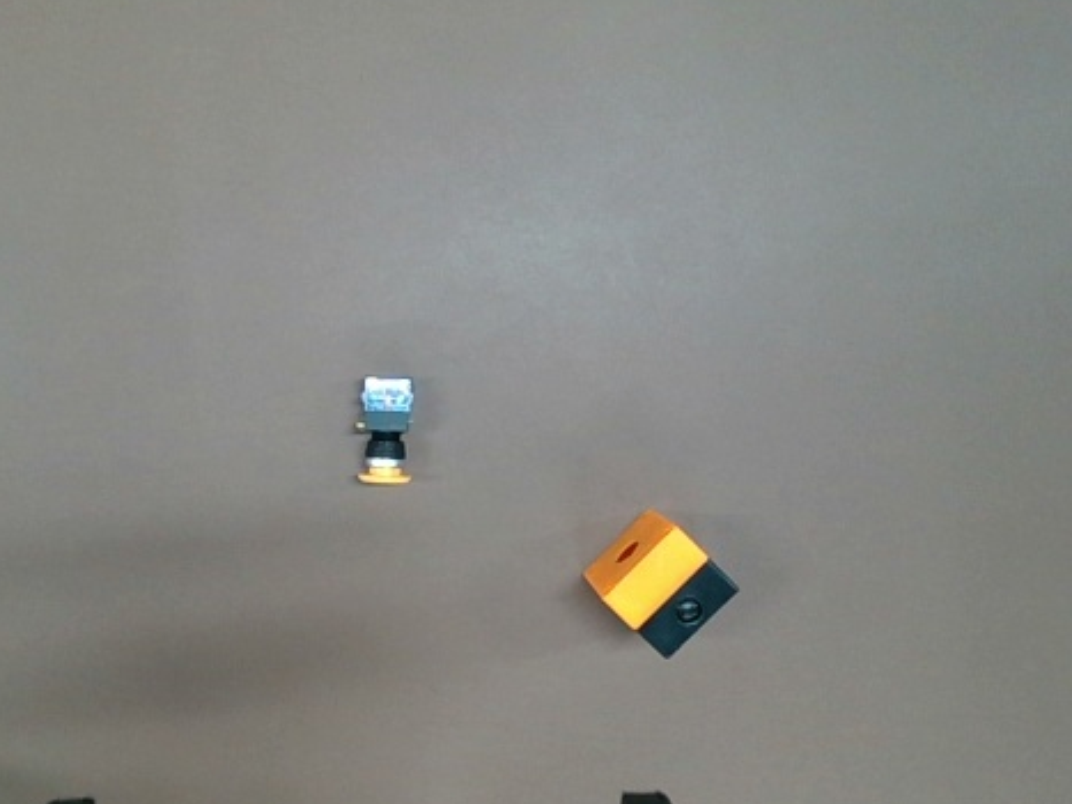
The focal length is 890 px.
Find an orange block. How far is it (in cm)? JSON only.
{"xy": [650, 563], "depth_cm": 60.1}
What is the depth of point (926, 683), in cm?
69.2
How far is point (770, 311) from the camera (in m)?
0.647
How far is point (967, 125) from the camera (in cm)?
62.7
